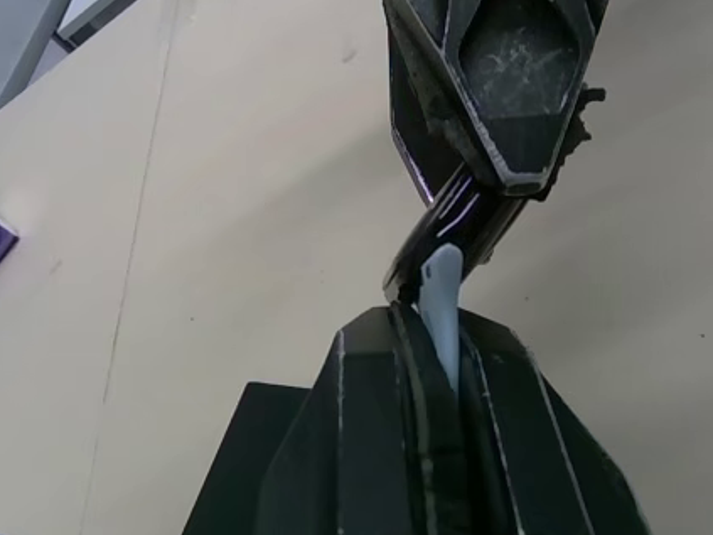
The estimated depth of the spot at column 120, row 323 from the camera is three hundred twenty-three millimetres.
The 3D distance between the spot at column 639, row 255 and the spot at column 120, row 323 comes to two hundred forty-three millimetres.
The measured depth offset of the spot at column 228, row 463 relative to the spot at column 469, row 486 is one hundred fifty-nine millimetres.
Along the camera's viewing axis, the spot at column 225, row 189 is three hundred thirty-eight millimetres out.
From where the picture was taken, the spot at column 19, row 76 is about nine hundred sixty-eight millimetres away.
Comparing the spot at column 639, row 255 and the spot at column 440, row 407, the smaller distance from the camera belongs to the spot at column 440, row 407.
